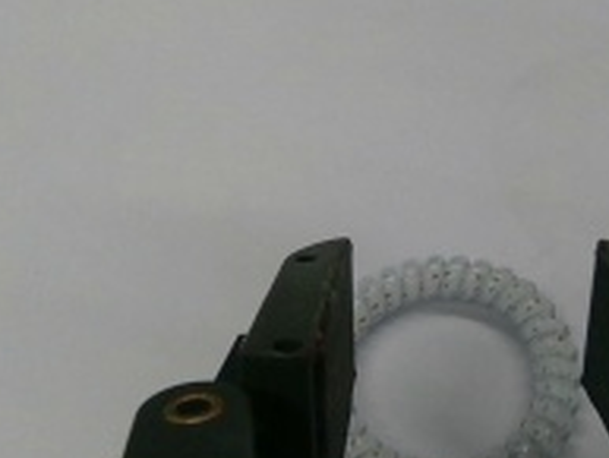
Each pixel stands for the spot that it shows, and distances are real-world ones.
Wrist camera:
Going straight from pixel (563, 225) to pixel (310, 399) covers 10 centimeters.
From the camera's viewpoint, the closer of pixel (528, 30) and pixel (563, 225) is pixel (563, 225).
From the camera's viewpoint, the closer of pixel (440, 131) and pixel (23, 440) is pixel (23, 440).
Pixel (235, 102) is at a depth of 18 centimeters.
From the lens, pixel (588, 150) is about 16 centimeters away.
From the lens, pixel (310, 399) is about 7 centimeters away.
